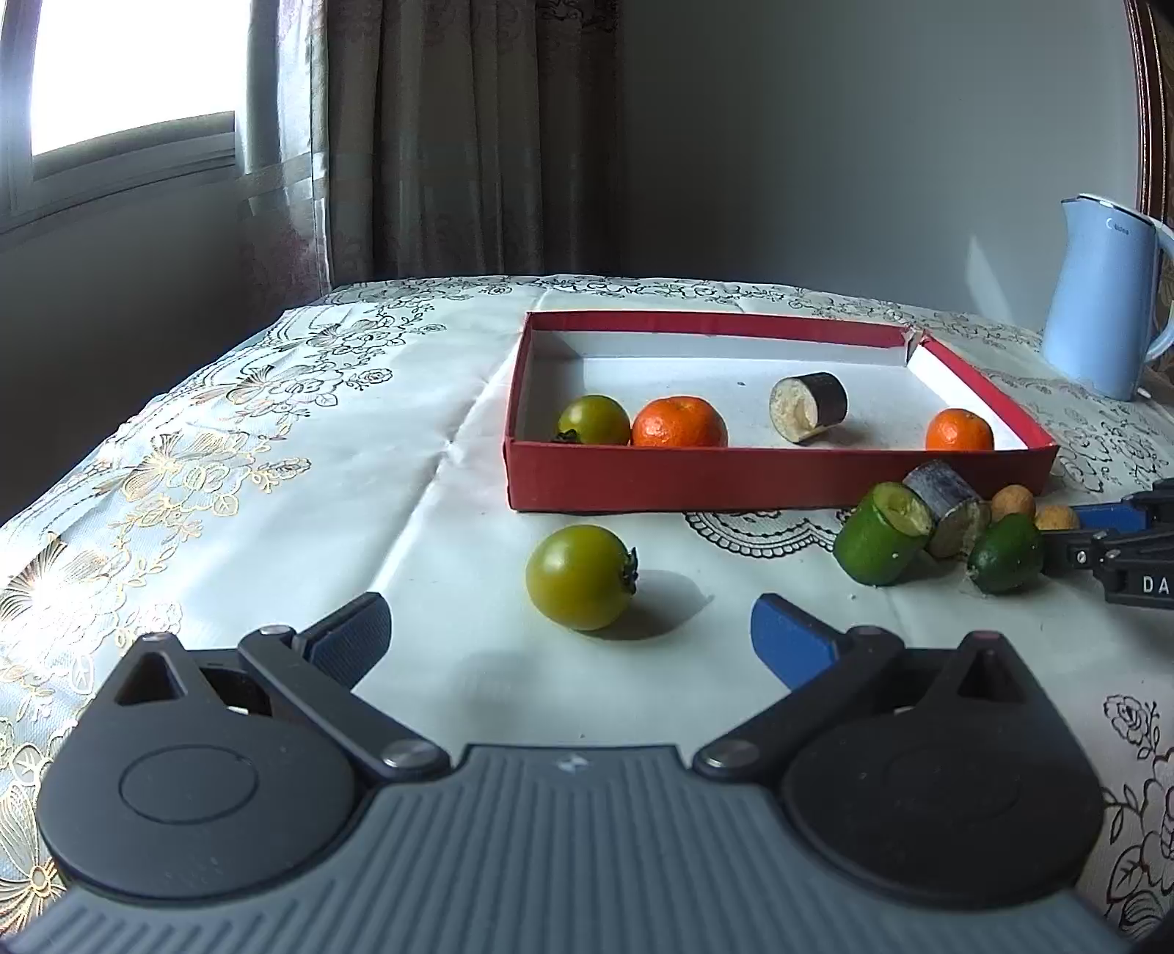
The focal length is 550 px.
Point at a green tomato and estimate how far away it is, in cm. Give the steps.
Location: (593, 419)
Endpoints: (558, 419), (629, 420)
Apparent size = sqrt((629 - 558)^2 + (420 - 419)^2) = 71 px
Physical size: about 3.2 cm
Distance = focal length * physical size / apparent size = 550 * 3.2 / 71 = 24.8 cm
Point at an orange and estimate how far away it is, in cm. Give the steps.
Location: (670, 422)
Endpoints: (632, 421), (723, 421)
Apparent size = 723 - 632 = 91 px
Physical size: about 4.1 cm
Distance = focal length * physical size / apparent size = 550 * 4.1 / 91 = 24.8 cm
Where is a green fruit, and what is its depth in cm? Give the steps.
Location: (580, 574)
Endpoints: (533, 552), (630, 600)
Apparent size = sqrt((630 - 533)^2 + (600 - 552)^2) = 108 px
Physical size: about 3.4 cm
Distance = focal length * physical size / apparent size = 550 * 3.4 / 108 = 17.3 cm
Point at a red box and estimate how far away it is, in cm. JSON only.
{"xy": [727, 359], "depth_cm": 37.8}
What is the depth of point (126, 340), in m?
0.55
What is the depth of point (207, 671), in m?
0.08
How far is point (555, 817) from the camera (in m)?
0.05
